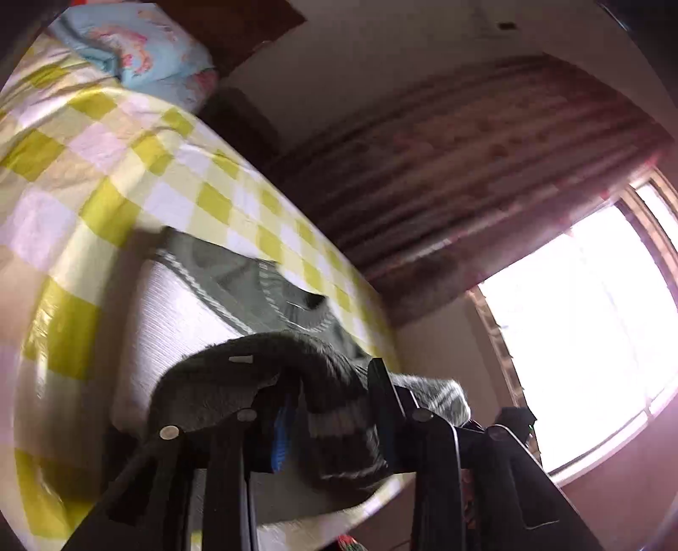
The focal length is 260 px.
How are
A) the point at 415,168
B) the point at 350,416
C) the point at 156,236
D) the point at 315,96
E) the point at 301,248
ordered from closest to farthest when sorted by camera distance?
the point at 350,416, the point at 156,236, the point at 301,248, the point at 415,168, the point at 315,96

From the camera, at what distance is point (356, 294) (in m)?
0.637

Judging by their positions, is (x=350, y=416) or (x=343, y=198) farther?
(x=343, y=198)

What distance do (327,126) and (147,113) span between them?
5.236 feet

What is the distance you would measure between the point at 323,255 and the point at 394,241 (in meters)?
0.363

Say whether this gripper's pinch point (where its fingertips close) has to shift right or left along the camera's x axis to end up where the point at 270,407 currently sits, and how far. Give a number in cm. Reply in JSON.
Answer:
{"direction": "left", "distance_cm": 2.2}

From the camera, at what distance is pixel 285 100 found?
50.87 inches

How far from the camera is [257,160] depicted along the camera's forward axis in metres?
1.317

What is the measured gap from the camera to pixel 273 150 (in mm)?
1298

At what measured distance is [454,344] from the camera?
733 millimetres

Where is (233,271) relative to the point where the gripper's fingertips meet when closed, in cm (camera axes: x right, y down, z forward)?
(-10.5, -5.9, 12.7)

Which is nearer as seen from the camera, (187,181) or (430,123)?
(187,181)

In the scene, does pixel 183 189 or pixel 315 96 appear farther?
pixel 315 96

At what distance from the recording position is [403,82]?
124.7 cm

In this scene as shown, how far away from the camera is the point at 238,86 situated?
1142mm

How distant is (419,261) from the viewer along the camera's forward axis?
2.621 feet

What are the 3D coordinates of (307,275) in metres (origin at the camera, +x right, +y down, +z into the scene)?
(-0.044, -0.033, 0.432)

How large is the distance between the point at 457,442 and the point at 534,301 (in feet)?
3.053

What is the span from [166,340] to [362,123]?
1.540 m

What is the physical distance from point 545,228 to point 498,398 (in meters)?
0.581

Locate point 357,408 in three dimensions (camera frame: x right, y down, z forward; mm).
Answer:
(10, 49, 105)

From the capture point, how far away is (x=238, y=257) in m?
0.276

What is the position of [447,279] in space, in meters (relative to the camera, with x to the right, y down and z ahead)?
(0.374, -0.052, 0.808)

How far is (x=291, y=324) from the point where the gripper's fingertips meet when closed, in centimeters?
19.6

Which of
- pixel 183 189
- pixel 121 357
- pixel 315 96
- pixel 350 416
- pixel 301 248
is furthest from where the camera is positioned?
pixel 315 96

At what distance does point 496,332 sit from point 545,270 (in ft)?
1.112

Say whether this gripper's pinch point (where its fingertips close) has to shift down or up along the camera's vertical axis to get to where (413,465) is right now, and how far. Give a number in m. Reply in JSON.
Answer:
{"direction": "down", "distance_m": 0.021}
